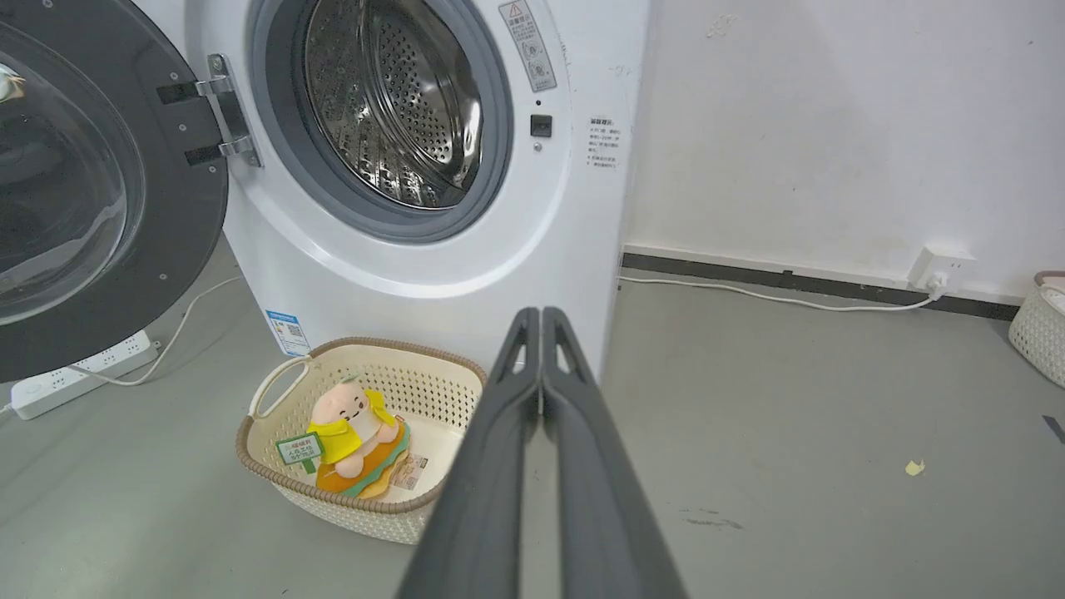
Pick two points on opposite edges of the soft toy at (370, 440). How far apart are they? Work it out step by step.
True size ≈ 14.0 cm
Edges: (310, 425), (406, 449)
Size in the image = √((406 − 310)² + (449 − 425)²) = 99 px
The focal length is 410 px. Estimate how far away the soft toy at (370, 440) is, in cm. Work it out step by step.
Depth = focal length × true size / size in the image = 410 × 14.0 / 99 = 58.0 cm
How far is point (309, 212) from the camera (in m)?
0.584
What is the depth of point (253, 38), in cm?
46.0
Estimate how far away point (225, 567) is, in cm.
51.5
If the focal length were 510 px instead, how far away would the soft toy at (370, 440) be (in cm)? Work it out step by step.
Depth = focal length × true size / size in the image = 510 × 14.0 / 99 = 72.1 cm
